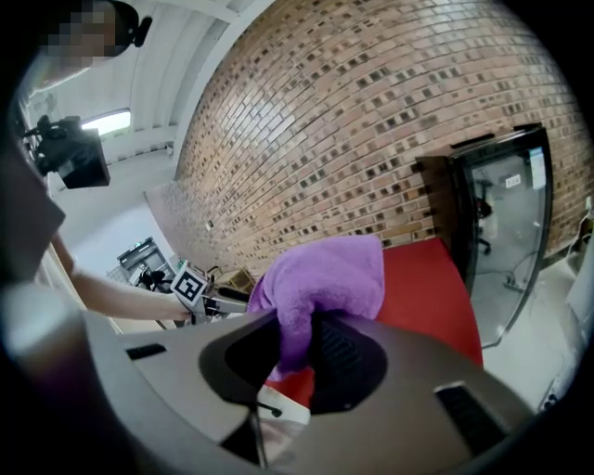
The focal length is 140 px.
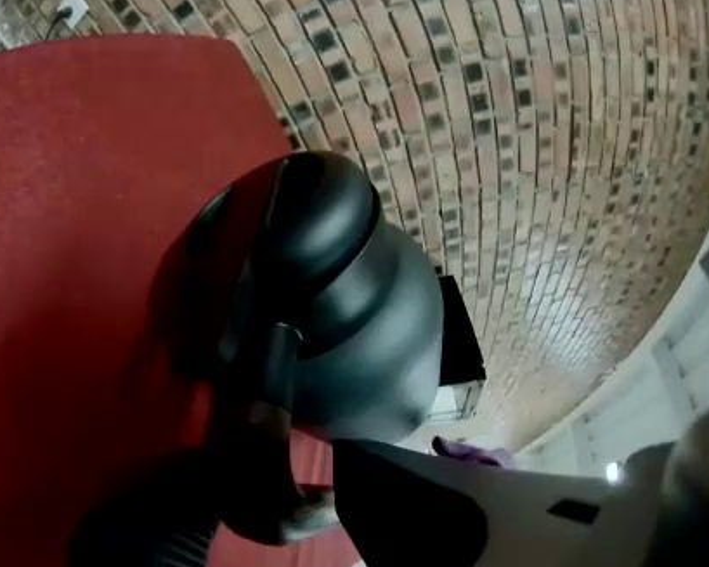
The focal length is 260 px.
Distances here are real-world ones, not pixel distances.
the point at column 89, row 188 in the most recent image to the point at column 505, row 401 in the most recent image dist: 2547 mm
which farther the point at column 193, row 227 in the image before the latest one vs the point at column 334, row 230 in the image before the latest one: The point at column 193, row 227 in the image before the latest one
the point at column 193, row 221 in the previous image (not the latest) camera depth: 2100 mm
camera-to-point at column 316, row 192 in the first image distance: 847 mm
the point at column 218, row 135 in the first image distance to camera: 991 mm
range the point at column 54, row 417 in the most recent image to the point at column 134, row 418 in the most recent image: 37 mm
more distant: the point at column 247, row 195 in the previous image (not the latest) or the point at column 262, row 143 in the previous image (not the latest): The point at column 247, row 195 in the previous image (not the latest)
